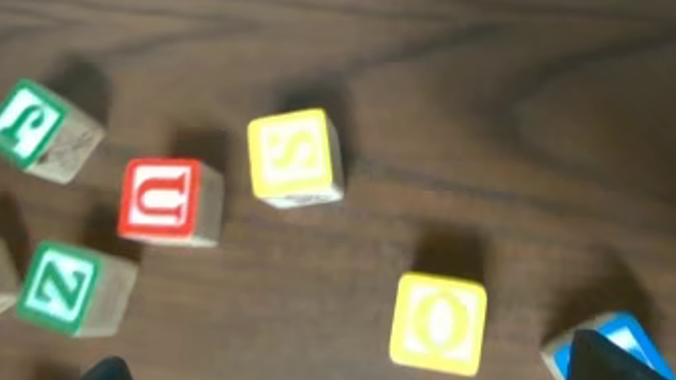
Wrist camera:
Would a 1 cm slot accommodate the yellow cube @ (439, 324) widthwise? Yes or no?

no

